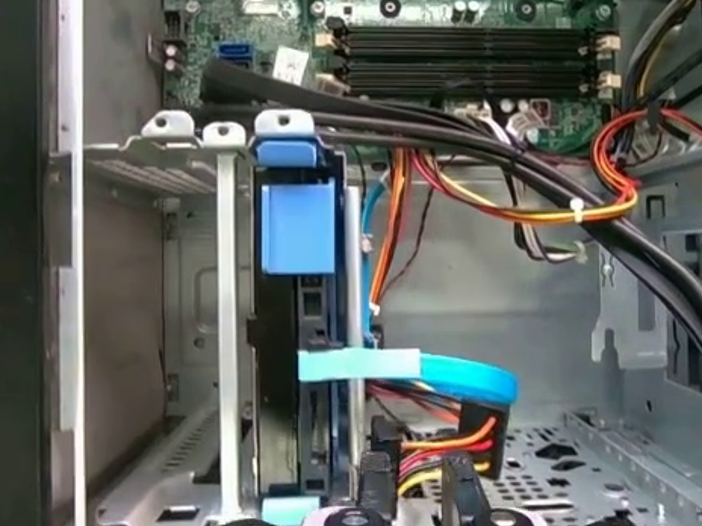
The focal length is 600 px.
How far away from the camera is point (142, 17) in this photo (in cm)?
29.1

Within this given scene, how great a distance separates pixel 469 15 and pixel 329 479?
25.0 cm

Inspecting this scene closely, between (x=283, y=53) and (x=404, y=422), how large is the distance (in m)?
0.195

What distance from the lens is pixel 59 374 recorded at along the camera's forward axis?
0.169 m

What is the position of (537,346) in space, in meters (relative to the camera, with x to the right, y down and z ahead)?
(0.107, 0.048, 0.339)

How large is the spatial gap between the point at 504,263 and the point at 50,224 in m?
0.242

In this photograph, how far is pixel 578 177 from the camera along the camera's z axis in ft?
1.039

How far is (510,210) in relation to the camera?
0.242 meters

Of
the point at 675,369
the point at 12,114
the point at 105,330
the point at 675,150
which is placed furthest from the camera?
the point at 675,150

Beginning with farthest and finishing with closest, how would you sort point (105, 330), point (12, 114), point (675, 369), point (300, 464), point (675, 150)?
point (675, 150) → point (675, 369) → point (105, 330) → point (300, 464) → point (12, 114)

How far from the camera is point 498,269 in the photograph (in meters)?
0.339

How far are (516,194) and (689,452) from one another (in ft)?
0.461

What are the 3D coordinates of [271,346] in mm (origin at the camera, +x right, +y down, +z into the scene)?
(-24, 25, 183)

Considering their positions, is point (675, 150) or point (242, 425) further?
point (675, 150)

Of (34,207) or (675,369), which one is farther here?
(675,369)

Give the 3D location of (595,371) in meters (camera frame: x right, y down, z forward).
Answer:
(0.141, 0.062, 0.339)

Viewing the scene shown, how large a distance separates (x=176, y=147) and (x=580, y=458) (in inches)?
8.87

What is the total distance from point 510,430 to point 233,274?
0.685 feet

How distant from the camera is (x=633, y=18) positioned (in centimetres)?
32.9

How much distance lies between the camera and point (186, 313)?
1.091ft

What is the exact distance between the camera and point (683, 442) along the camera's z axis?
0.267 m

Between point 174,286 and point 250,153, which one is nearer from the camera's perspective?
point 250,153

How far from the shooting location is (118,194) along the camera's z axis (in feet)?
0.870
